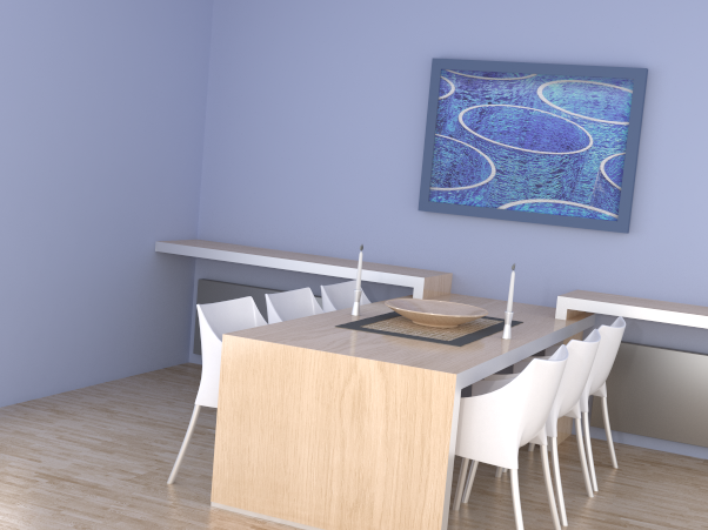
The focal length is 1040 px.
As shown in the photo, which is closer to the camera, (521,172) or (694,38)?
(694,38)

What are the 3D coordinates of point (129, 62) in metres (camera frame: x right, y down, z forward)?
(-1.31, -1.18, 6.17)

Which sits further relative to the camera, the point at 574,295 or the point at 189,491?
the point at 574,295

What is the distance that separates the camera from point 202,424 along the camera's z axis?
5.53 metres

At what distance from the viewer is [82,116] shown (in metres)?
5.86

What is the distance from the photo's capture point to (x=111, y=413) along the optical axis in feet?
18.4

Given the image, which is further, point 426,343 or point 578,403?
point 578,403

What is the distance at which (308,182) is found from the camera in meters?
6.64

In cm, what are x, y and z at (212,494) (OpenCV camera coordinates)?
(-58, 94, 427)

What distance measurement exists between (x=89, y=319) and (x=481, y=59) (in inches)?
108

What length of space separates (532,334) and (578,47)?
1.87 metres

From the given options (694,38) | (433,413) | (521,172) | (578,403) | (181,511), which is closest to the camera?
(433,413)

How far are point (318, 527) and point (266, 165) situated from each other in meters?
3.20

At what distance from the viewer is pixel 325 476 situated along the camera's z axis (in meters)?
4.04

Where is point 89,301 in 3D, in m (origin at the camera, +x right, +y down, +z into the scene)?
(-1.53, 0.21, 6.10)

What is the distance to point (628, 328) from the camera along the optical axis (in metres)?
5.82

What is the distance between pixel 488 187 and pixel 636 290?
103cm

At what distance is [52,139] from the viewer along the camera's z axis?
5.66 meters

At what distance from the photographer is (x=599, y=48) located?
581 cm

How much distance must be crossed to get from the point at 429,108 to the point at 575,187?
3.27ft

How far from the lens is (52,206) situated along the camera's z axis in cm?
572

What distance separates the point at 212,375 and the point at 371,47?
9.08 feet

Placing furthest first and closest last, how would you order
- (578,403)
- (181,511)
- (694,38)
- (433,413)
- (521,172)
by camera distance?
(521,172)
(694,38)
(578,403)
(181,511)
(433,413)
